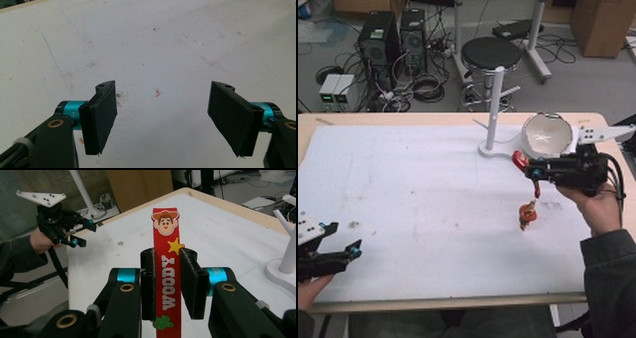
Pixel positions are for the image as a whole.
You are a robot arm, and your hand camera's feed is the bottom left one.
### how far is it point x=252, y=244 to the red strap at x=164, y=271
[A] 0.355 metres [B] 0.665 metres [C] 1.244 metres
A

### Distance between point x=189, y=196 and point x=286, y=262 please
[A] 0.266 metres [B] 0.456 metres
B

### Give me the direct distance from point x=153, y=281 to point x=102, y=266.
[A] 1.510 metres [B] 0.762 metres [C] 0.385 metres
C

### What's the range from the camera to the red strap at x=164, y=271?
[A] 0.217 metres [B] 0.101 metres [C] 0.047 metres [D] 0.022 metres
B

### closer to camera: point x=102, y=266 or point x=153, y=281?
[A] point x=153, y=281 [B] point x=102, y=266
A

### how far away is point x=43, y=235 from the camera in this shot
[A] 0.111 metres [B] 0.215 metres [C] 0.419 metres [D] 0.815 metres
C

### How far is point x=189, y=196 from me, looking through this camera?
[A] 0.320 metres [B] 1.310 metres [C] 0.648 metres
C

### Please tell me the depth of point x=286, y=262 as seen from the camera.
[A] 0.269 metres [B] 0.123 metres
A

